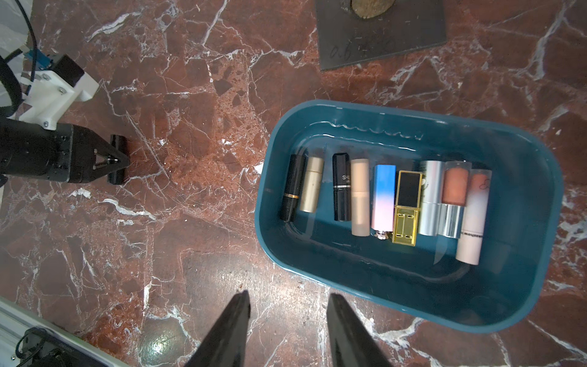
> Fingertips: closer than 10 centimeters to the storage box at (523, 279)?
No
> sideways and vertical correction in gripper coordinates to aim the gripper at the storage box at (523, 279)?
Right: 19.4 centimeters / down: 5.3 centimeters
